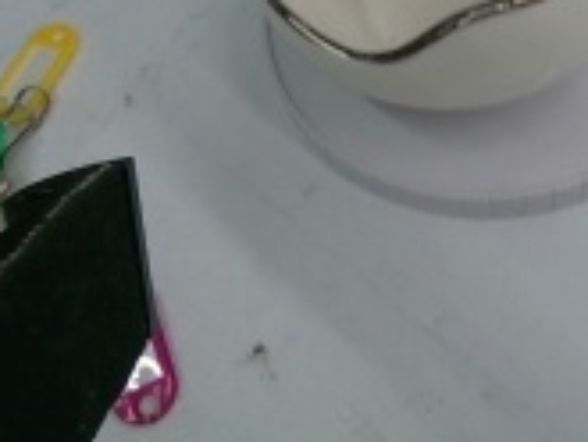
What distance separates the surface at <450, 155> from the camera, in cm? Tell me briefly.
The camera is separated from the surface at <450, 155> by 25.2 centimeters.

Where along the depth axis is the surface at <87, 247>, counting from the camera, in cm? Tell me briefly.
From the lens, the surface at <87, 247> is about 8.2 centimeters away.

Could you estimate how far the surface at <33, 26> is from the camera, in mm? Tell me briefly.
The surface at <33, 26> is at a depth of 335 millimeters.

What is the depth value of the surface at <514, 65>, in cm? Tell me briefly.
In this image, the depth of the surface at <514, 65> is roughly 19.6 centimeters.

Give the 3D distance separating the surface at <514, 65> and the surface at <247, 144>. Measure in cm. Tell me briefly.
Straight-line distance, the surface at <514, 65> to the surface at <247, 144>: 11.9 centimeters.

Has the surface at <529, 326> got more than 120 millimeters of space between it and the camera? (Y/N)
Y.

